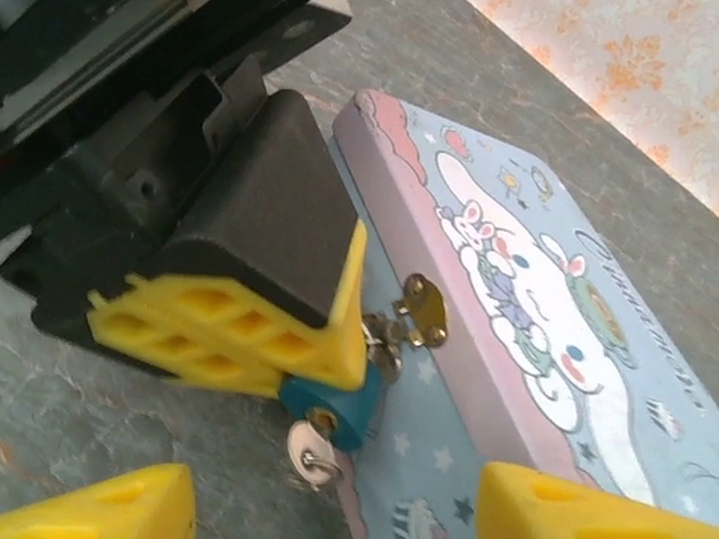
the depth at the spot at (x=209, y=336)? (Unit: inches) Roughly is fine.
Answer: 5in.
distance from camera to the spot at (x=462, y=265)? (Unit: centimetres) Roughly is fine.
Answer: 17cm.
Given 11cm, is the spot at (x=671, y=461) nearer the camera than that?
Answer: No.
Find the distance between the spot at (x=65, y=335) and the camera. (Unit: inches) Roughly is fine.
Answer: 5in.
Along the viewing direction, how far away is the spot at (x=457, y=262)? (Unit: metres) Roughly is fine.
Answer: 0.17m.
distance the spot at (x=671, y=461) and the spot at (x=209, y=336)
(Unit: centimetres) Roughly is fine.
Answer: 14cm.
